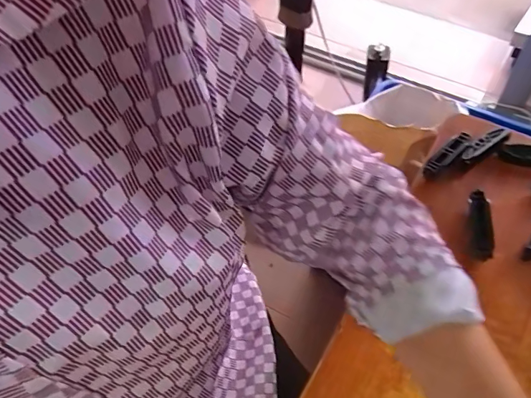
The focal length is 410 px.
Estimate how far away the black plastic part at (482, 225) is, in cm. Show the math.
Edge pixels: (477, 189), (483, 261)
Actual span ≈ 7.5 cm
Span in the image = sqrt((483 - 477)^2 + (261 - 189)^2) = 72 px
Distance = focal length * actual span / span in the image = 410 * 7.5 / 72 = 42.7 cm
